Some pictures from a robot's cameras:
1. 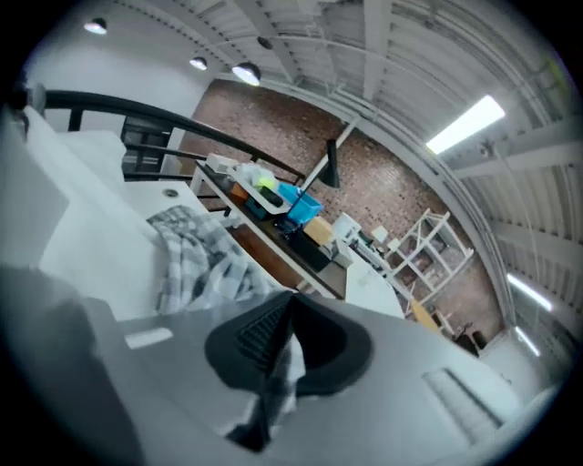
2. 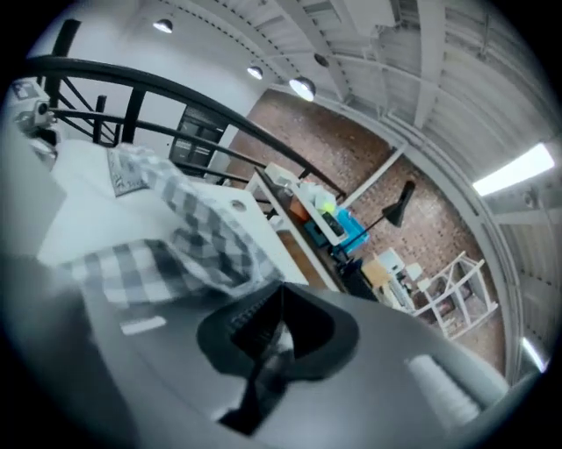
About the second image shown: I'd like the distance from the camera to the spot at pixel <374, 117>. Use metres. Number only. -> 2.16
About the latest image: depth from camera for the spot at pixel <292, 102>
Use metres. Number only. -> 3.54
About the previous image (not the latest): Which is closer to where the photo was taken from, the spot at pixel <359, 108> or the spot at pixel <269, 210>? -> spot at pixel <269, 210>
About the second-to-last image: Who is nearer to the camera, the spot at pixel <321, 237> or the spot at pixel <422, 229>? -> spot at pixel <321, 237>
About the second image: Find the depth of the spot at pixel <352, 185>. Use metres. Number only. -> 2.49
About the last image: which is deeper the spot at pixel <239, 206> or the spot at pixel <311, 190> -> spot at pixel <311, 190>
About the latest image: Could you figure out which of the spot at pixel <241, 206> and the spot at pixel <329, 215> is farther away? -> spot at pixel <329, 215>
